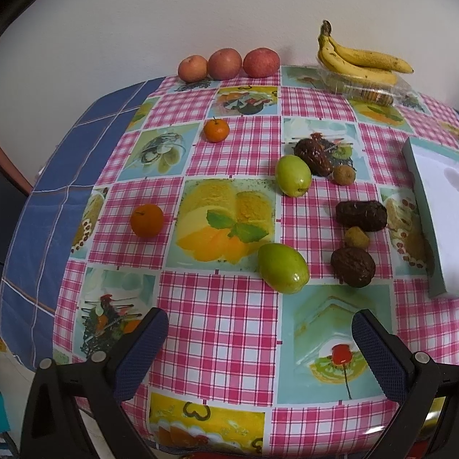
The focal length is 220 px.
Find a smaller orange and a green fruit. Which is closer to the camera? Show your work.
Smaller orange: at (147, 219), depth ≈ 20.9 cm
Green fruit: at (283, 268), depth ≈ 17.9 cm
Comparison: 17.9 < 20.9
Closer: green fruit
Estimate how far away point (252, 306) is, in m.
0.197
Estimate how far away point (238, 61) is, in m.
0.342
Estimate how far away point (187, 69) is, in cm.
34.7
